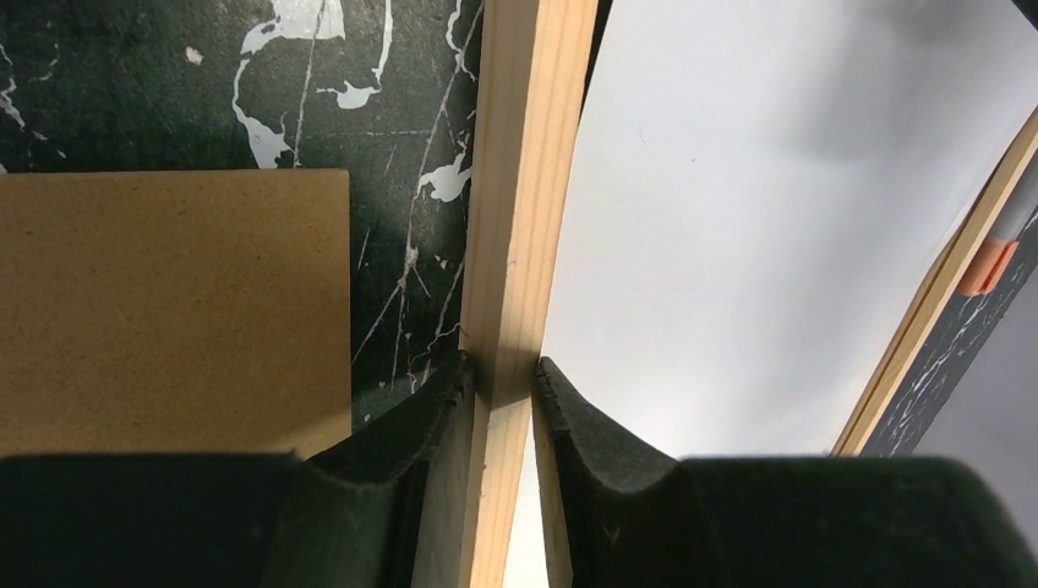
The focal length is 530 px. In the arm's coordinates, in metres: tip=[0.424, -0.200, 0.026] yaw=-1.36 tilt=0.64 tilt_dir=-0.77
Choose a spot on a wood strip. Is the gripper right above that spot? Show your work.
Wood strip: at (952, 262)
Where the gripper would land: (501, 362)
Offset right in the picture ~ 0.332 m
Offset up in the picture ~ -0.058 m, ignoring height (the point only appears above the landing spot because of the viewpoint)
Picture right, in the arm's axes = (cos(yaw), sin(yaw)) = (cos(-1.36), sin(-1.36)) = (0.209, -0.978)
Picture up, in the arm's axes = (-sin(yaw), cos(yaw)) = (0.978, 0.209)
Move = offset right * picture right + offset up * picture up = 0.332 * (0.209, -0.978) + (-0.058) * (0.978, 0.209) = (0.013, -0.337) m
Target = tip + move = (0.424, -0.200) + (0.013, -0.337) = (0.437, -0.537) m
Length of the move = sqrt(0.013**2 + (-0.337)**2) = 0.337 m
Lined up (within 0.02 m)? 0.337 >= 0.02, so no
